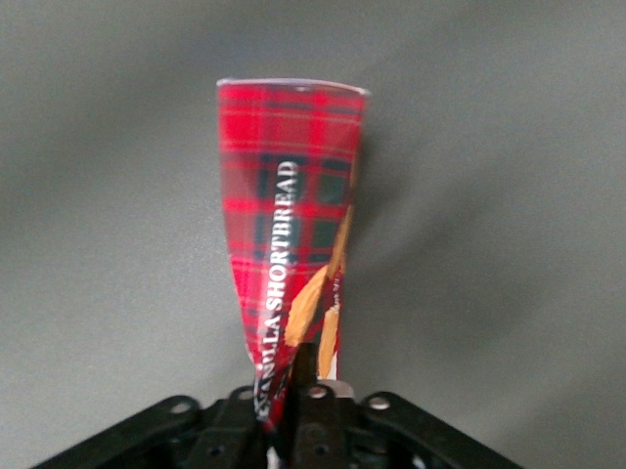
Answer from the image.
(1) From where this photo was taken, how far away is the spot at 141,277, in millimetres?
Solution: 220 millimetres
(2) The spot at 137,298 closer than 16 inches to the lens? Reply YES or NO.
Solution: YES
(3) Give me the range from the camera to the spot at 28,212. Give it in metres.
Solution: 0.216 metres
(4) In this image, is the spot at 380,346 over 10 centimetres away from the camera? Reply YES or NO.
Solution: YES
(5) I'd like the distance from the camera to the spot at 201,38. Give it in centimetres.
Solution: 20.0 centimetres
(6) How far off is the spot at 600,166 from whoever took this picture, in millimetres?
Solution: 203 millimetres
